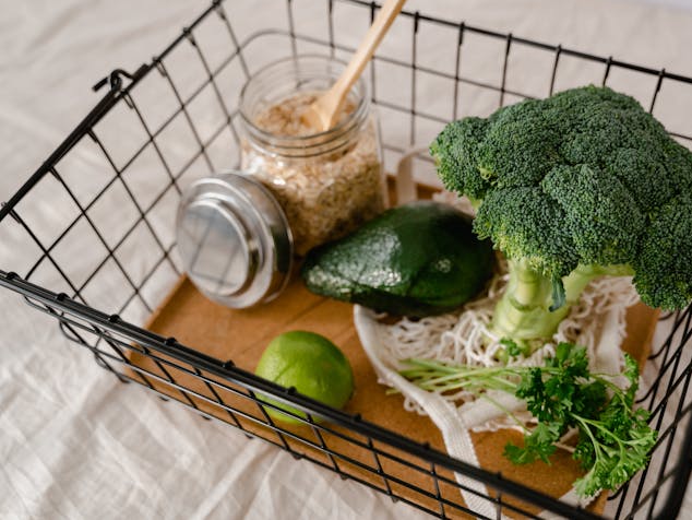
How wide is the lime, so I know how far to open the claw? (in centimetres) Digits only.
5

Verify: width of the metal jar lid located at 234,239 > 6 centimeters?
Yes

Tell me the distance from the viewpoint to the parsley sprig. (in centimetres) Digits only.
59

width of the avocado? (in centimetres) Digits only.
7

How wide must the gripper open to fit around the glass jar? (in centimetres) Digits only.
9

How much distance lies between the lime located at 306,370 and the parsley sprig located at 562,411, point to point? (in centimetres) Digits only.
15

